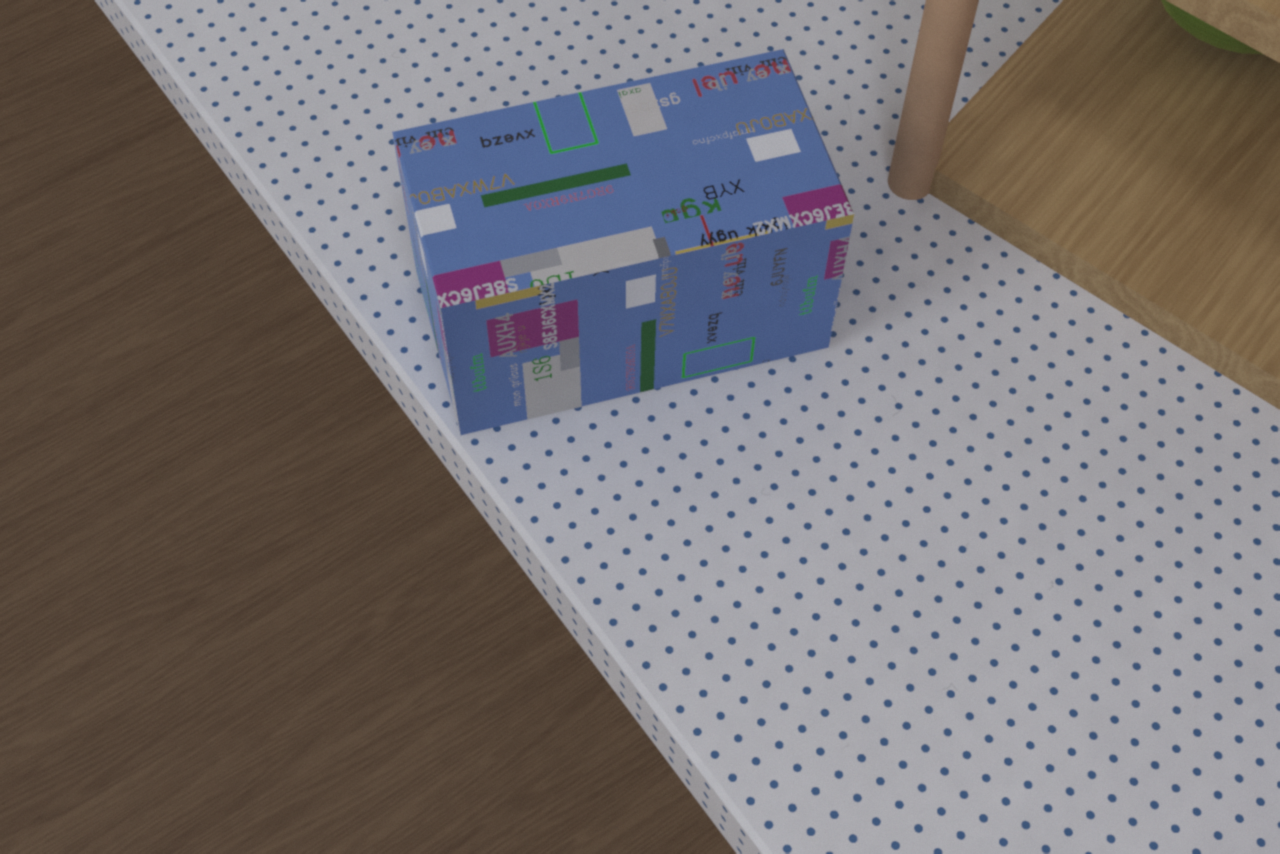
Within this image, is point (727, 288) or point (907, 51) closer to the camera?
point (727, 288)

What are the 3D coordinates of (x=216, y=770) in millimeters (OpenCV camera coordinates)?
(-354, 287, 1470)

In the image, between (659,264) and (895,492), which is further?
(895,492)

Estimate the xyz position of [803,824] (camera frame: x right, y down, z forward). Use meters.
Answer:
(0.047, 0.113, 0.502)

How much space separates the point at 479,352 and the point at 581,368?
3.8 centimetres

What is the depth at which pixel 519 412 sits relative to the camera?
562 millimetres

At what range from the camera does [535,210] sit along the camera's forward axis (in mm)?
517

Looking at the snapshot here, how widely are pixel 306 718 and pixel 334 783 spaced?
6.4cm

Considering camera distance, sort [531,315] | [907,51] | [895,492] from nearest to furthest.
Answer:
[531,315]
[895,492]
[907,51]

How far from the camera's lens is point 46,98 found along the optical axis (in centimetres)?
183.0

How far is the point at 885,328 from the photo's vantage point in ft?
1.93

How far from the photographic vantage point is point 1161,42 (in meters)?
0.63

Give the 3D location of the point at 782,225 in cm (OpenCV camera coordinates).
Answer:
(4.2, -5.9, 51.5)

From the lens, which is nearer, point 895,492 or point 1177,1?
point 1177,1

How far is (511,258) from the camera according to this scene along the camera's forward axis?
50.8 centimetres

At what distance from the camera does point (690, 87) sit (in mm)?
541

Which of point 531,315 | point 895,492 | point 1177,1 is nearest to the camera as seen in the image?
point 1177,1

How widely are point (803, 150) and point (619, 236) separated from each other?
6.4 centimetres

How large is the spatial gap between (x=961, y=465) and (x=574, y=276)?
5.68 inches

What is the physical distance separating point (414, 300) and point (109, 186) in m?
1.28

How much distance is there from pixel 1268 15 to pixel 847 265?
173 mm

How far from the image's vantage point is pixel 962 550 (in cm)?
54.6

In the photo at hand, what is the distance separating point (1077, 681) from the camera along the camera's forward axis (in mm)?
525
